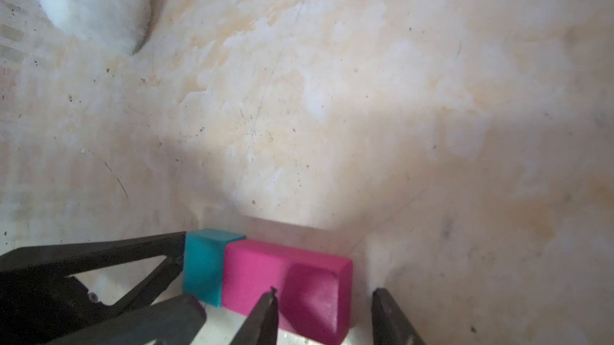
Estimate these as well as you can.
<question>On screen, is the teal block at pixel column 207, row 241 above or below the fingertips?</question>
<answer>The teal block at pixel column 207, row 241 appears above the fingertips in the image.</answer>
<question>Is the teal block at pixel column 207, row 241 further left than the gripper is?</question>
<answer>Yes</answer>
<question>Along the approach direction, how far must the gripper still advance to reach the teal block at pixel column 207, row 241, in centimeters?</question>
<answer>3.2cm in the pointing direction.</answer>
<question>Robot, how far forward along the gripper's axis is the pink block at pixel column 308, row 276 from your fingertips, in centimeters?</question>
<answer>Around 0.7cm to go.</answer>
